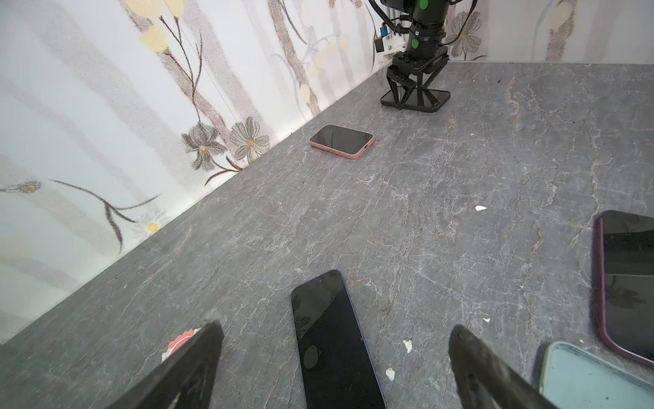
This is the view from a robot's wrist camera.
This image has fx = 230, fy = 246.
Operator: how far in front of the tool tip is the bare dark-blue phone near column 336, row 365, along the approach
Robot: 74 mm.
